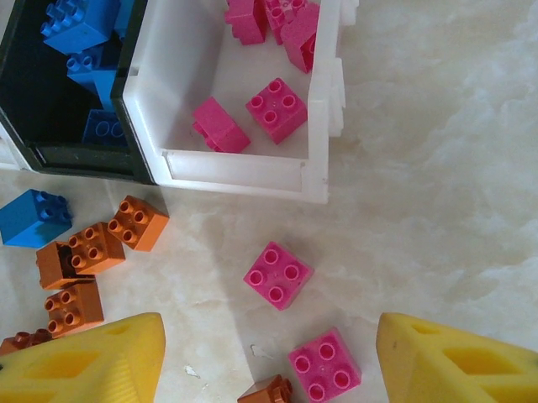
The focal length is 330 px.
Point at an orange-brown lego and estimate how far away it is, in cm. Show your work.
Position in the image: (137, 224)
Edge pixels: (118, 212), (158, 237)
Span in pixels = sqrt((158 - 118)**2 + (237 - 212)**2) = 47 px
Real span ~ 3.5 cm
Distance from the camera = focal length * real span / span in pixels = 330 * 3.5 / 47 = 24.6 cm
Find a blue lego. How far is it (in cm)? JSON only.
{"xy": [36, 217], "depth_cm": 25.7}
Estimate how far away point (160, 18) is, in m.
0.203
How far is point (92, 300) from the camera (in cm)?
25.4
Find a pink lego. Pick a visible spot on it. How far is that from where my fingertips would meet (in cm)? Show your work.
Where the fingertips would meet: pixel (271, 329), depth ~ 9.3 cm
Pink lego: pixel (277, 276), depth ~ 20.7 cm
Forward = object depth - fingertip depth = 20.7 - 9.3 = 11.4 cm
Right of the fingertips ~ 0.5 cm
Down from the fingertips ~ 0.9 cm
Total distance = sqrt(forward**2 + right**2 + down**2) = sqrt(11.4**2 + 0.5**2 + 0.9**2) = 11.4 cm
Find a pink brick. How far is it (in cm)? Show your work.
Position in the image: (279, 111)
Edge pixels: (261, 90), (295, 130)
Span in pixels = sqrt((295 - 261)**2 + (130 - 90)**2) = 52 px
Real span ~ 3.7 cm
Distance from the camera = focal length * real span / span in pixels = 330 * 3.7 / 52 = 23.5 cm
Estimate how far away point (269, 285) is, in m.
0.208
